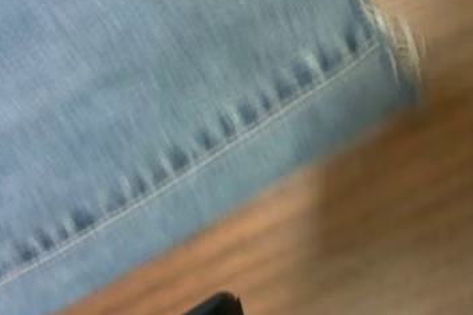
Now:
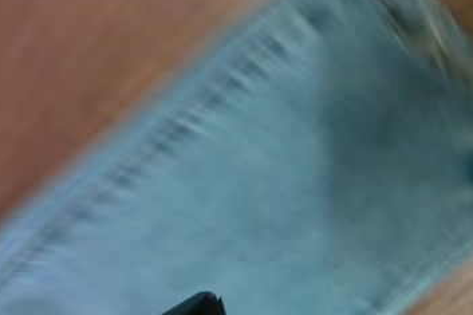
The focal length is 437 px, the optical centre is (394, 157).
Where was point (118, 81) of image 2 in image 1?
out of view
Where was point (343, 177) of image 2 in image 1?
out of view
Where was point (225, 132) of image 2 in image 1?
out of view
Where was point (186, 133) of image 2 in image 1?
out of view
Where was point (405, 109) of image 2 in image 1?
out of view
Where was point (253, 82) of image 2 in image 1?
out of view
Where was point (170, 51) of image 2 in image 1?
out of view
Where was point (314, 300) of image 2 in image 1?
out of view
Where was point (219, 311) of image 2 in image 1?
on the gripper
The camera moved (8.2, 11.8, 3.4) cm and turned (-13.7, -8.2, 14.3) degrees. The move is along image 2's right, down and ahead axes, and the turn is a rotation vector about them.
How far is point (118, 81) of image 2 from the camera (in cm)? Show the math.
Match in image 1: out of view, so can't triangulate
Depth: about 18.5 cm
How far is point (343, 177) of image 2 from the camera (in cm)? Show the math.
Match in image 1: out of view, so can't triangulate
Depth: about 19.5 cm
